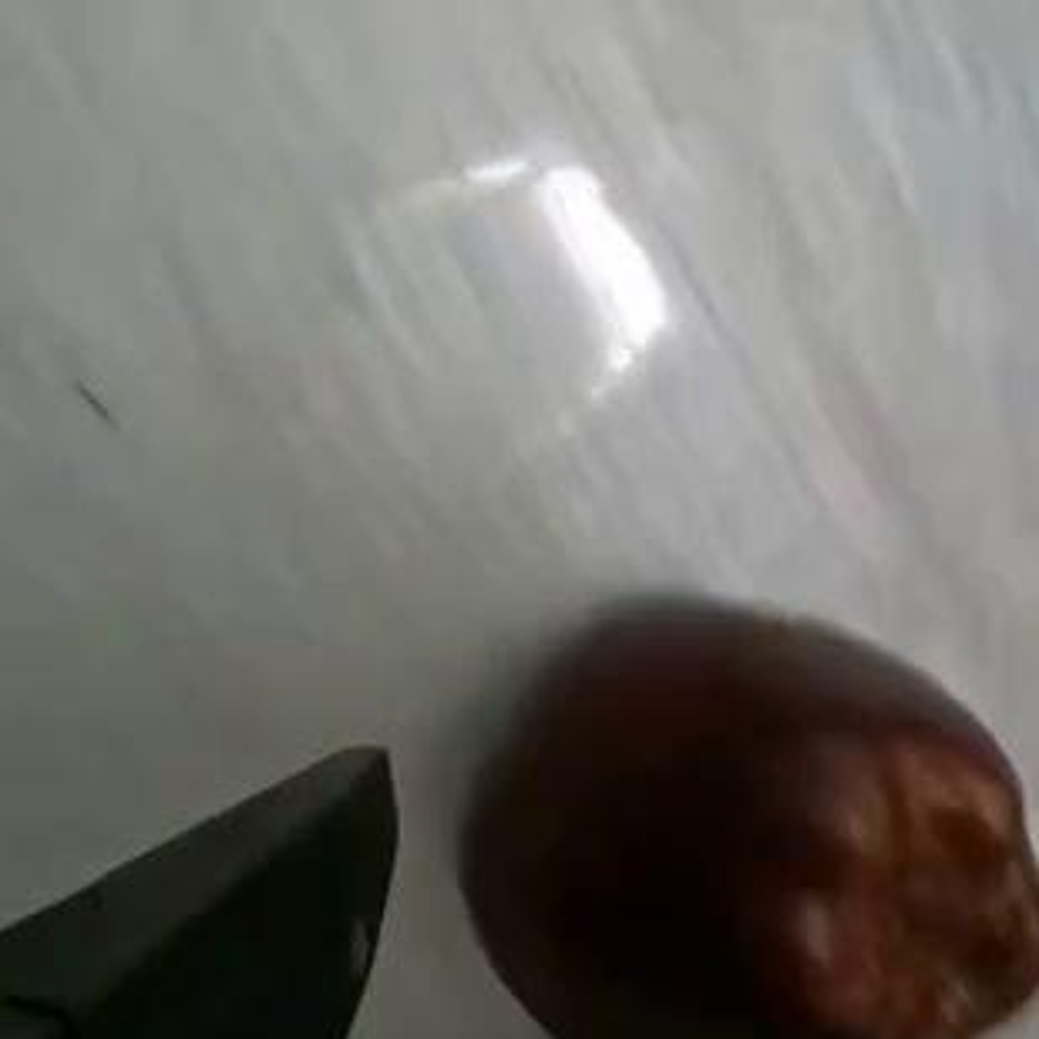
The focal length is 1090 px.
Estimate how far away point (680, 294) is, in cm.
18.7
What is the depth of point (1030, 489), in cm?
20.7
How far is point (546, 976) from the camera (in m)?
0.152
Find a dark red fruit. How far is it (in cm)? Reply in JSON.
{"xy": [754, 855], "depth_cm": 13.2}
